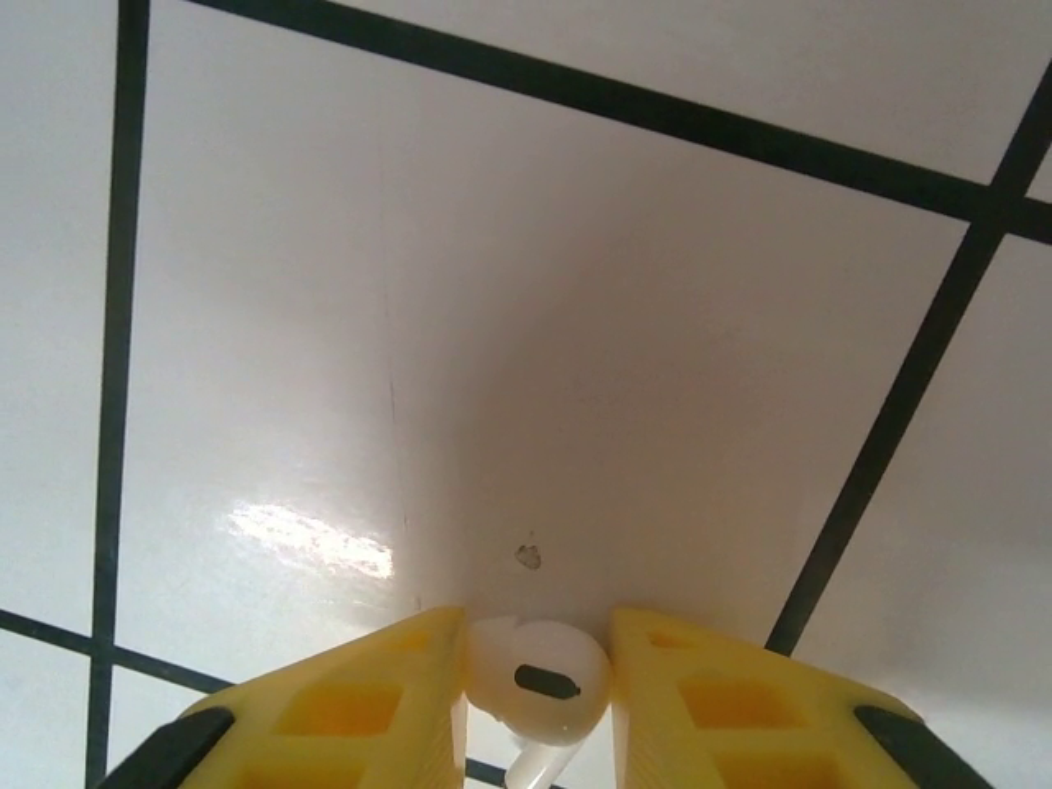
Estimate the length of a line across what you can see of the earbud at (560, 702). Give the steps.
Real span ≈ 1.8 cm
Edges: (474, 702), (607, 702)
Span in pixels = 607 − 474 = 133 px
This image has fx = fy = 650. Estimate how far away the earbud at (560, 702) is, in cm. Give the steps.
Depth = focal length × real span ÷ span in pixels = 650 × 1.8 ÷ 133 = 8.8 cm
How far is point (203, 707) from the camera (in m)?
0.065
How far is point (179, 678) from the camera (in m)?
0.106
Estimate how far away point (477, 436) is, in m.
0.086
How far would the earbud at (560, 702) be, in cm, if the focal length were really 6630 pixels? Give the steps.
Depth = focal length × real span ÷ span in pixels = 6630 × 1.8 ÷ 133 = 89.7 cm
